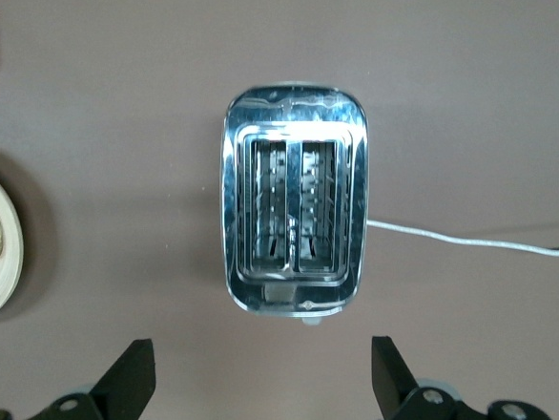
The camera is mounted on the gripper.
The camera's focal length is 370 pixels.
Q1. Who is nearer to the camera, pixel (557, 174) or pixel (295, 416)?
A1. Looks like pixel (557, 174).

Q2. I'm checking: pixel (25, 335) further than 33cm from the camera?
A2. Yes

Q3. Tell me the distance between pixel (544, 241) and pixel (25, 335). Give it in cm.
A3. They're about 86.0cm apart.

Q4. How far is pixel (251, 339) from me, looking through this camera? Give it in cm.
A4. Approximately 61.1cm.

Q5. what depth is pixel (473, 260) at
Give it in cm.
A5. Maybe 57.0cm.

